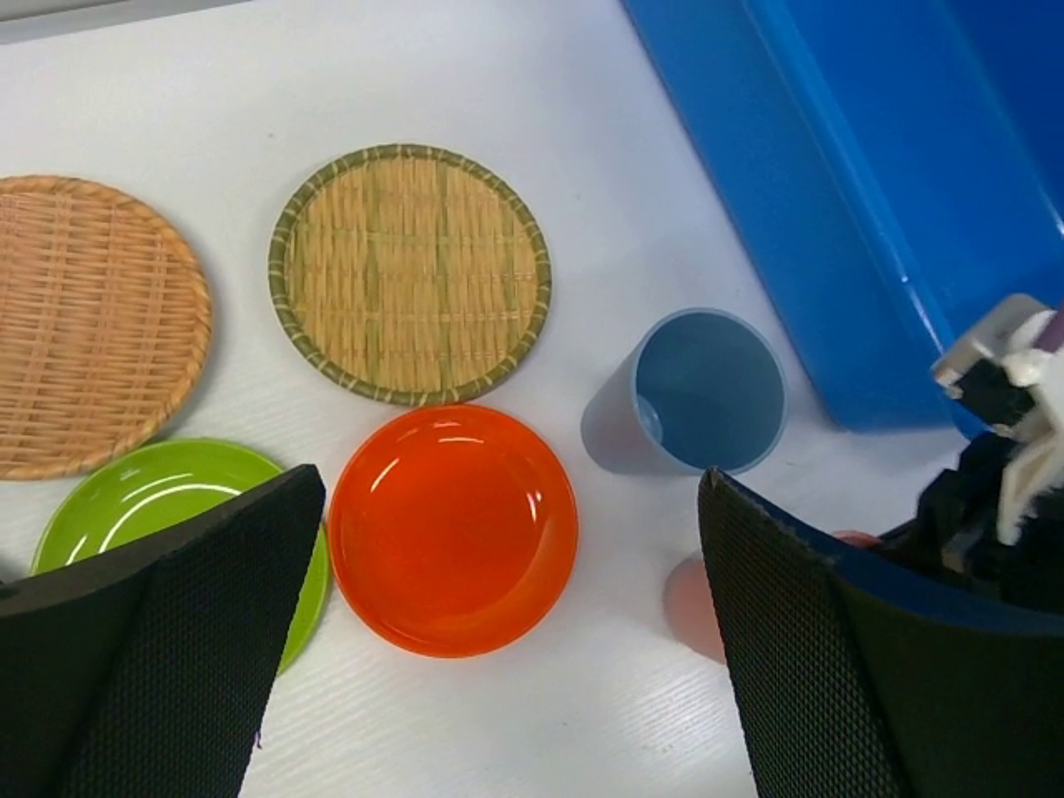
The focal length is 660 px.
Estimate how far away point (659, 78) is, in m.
0.516
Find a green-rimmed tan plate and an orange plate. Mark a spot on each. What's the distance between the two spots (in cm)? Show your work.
Green-rimmed tan plate: at (411, 271), depth ≈ 42.9 cm
Orange plate: at (453, 529), depth ≈ 40.1 cm
Gap in the image plane ≈ 16.7 cm
Depth gap = 42.9 − 40.1 = 2.8 cm
Distance = √(gap in the image plane² + depth gap²) = √(16.7² + 2.8²) = 16.9 cm
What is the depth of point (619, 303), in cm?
46.6
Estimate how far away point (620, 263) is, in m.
0.473
